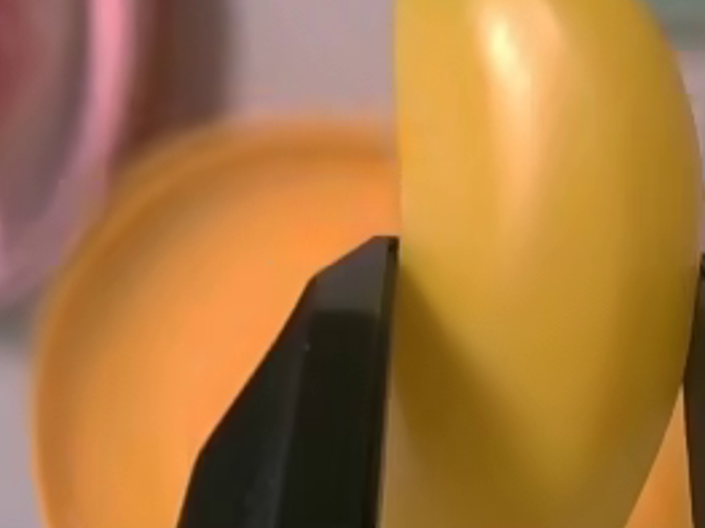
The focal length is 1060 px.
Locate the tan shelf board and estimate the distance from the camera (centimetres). I'd need a view that shows the tan shelf board, and this one doesn't.
Find the banana and give the pixel. (532, 277)
please estimate depth for point (440, 162)
I need it in centimetres. 11.6 cm
